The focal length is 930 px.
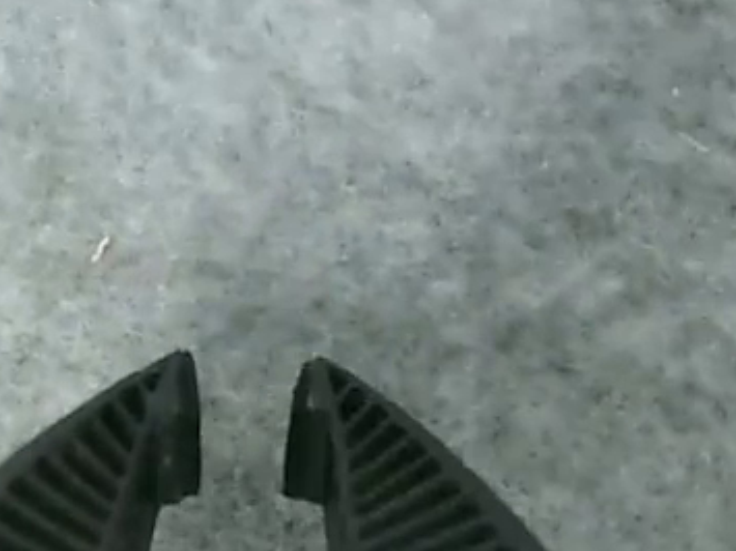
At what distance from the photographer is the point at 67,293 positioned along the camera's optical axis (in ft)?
0.44

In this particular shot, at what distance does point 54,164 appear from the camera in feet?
0.44

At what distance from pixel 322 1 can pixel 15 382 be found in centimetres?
7.2

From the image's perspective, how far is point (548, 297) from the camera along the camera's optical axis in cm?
14.1

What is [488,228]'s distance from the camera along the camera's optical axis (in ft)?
0.46

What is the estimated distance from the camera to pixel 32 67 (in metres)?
0.13

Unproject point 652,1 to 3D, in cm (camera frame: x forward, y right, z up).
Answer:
(14.5, 4.3, 4.2)

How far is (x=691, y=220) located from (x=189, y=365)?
0.08m

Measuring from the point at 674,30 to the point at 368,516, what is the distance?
0.09 m

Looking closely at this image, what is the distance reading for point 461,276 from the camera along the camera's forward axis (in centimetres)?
14.0

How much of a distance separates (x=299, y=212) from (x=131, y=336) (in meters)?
0.03

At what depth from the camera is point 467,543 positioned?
0.10 meters

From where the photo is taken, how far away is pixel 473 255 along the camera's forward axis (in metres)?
0.14

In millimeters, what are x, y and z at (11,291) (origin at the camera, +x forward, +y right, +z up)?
(132, -52, -2)

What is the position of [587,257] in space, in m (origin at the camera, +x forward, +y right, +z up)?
(0.142, 0.032, 0.003)

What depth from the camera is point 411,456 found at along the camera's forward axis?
11.0 centimetres

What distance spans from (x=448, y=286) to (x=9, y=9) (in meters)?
0.08

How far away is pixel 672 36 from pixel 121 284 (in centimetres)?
9.1
